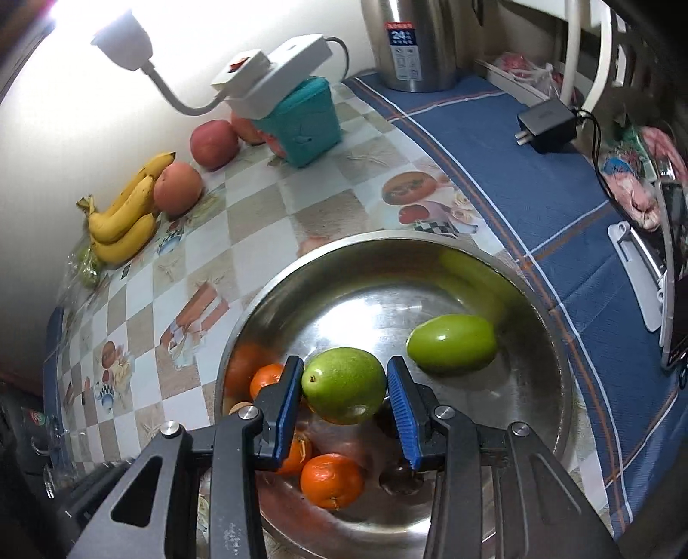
1. What's the depth to pixel (199,121) in millimeters?
310 mm.
2. Of pixel (488,406) and pixel (320,329), is the latter farther from the camera? True or false?
True.
3. How far from the camera would you say pixel (468,214) is in millimeters?
199 mm.
4. Pick the nearer of pixel (165,145) and pixel (281,508).
Pixel (281,508).
5. How far is pixel (505,158) from me, looking through this camera in millimeters?
211 mm.
